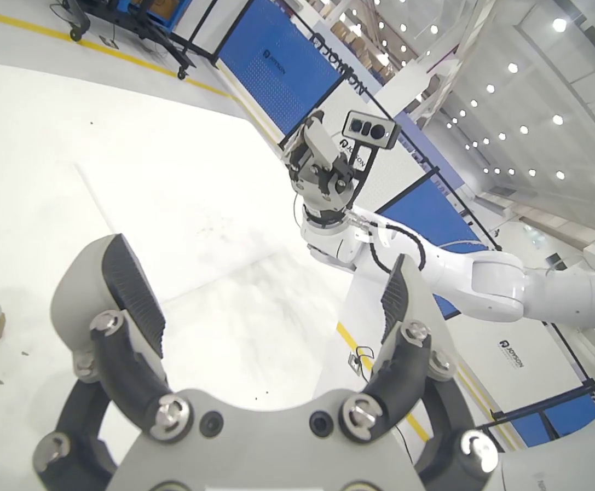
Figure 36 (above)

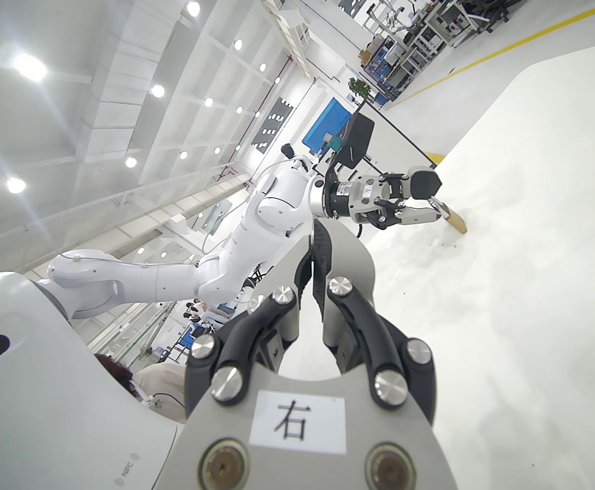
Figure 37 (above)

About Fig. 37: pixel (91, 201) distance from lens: 3.42 m
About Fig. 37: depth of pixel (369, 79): 5.02 m
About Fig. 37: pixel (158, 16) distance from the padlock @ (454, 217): 4.00 m
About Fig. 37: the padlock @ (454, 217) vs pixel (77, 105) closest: the padlock @ (454, 217)
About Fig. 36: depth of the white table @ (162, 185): 0.37 m
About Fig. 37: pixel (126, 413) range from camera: 0.31 m
